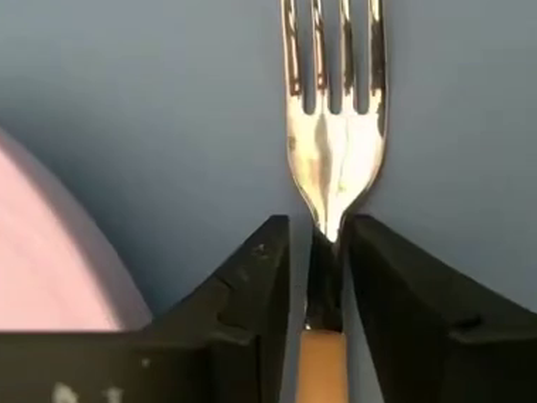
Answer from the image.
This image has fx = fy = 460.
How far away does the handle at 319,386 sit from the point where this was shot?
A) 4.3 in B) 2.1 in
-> A) 4.3 in
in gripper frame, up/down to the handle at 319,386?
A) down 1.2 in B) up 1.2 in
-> A) down 1.2 in
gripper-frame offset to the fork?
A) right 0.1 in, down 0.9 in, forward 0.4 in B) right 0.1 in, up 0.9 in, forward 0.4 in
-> B) right 0.1 in, up 0.9 in, forward 0.4 in
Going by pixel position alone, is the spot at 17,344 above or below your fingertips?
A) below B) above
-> A) below
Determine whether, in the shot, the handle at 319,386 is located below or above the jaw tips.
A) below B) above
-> A) below
